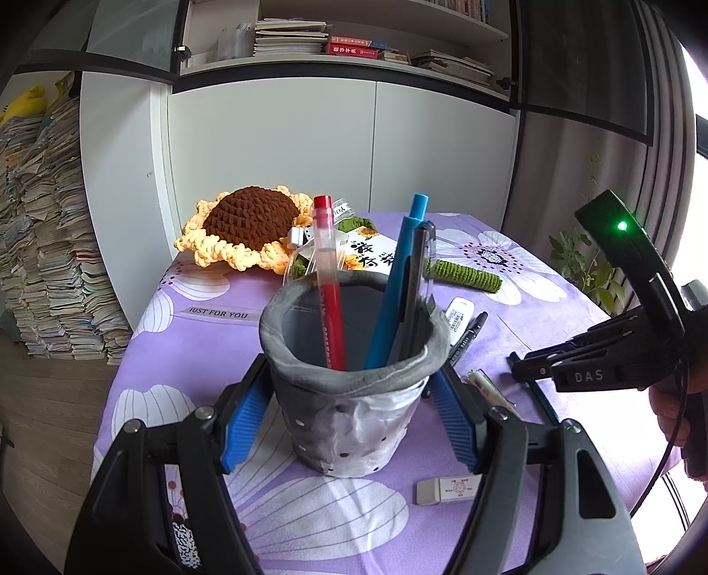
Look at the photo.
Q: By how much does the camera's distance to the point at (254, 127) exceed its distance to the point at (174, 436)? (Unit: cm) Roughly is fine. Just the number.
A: 46
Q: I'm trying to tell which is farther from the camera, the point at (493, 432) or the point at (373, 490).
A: point at (373, 490)
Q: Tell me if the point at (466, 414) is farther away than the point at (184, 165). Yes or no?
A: no
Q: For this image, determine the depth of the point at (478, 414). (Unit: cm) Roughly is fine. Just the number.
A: 7
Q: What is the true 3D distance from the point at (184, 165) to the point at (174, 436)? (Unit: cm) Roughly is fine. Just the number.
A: 67
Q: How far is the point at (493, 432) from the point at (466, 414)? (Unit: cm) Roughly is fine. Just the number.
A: 1
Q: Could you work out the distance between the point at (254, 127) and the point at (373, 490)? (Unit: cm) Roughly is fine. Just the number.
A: 68
